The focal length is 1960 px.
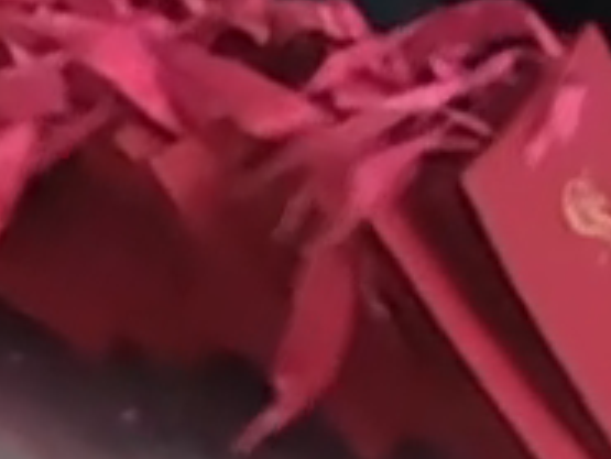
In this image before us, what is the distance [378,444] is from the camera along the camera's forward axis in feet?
2.306

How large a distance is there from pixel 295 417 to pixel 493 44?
0.175 m

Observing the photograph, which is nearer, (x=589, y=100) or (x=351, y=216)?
(x=351, y=216)

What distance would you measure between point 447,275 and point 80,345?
0.170 m

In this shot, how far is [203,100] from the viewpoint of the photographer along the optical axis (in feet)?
2.435

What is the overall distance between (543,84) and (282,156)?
4.10 inches

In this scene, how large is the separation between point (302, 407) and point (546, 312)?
0.310 ft

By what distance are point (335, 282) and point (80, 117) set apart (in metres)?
0.131

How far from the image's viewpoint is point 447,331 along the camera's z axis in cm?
68.6

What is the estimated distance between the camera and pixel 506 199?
2.272 feet

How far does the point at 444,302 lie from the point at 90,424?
0.515 feet

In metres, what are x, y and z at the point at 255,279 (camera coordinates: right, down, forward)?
(-0.018, 0.018, 0.727)

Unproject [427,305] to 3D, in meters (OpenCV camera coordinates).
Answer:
(0.043, 0.026, 0.682)

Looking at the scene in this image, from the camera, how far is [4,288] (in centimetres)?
77.6

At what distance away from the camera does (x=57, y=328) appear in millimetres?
777

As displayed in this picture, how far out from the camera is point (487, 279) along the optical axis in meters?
0.688

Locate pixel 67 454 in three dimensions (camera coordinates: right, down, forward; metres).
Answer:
(-0.092, 0.087, 0.756)

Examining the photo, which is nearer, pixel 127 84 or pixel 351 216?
pixel 351 216

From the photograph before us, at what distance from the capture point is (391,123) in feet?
2.331

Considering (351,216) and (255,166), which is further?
(255,166)

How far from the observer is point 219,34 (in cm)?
80.9
